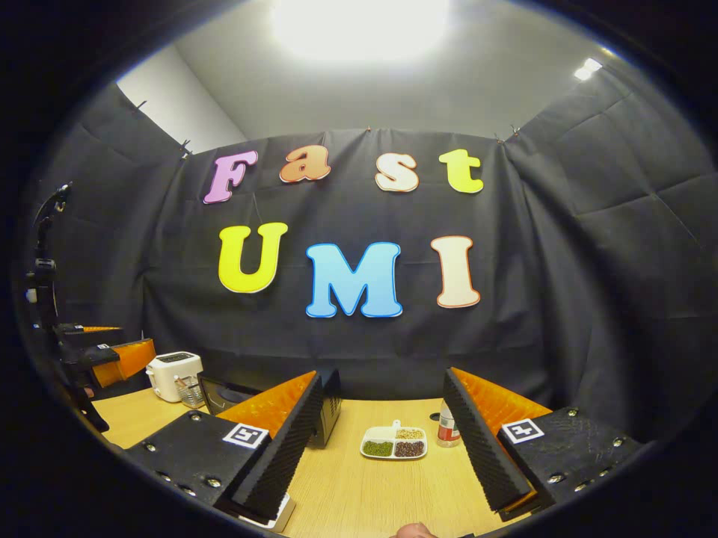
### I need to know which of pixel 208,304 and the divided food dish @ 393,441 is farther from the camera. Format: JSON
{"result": "pixel 208,304"}

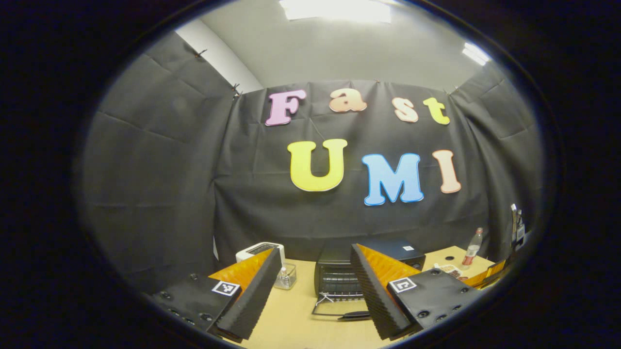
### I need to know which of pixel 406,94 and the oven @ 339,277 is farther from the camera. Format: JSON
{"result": "pixel 406,94"}

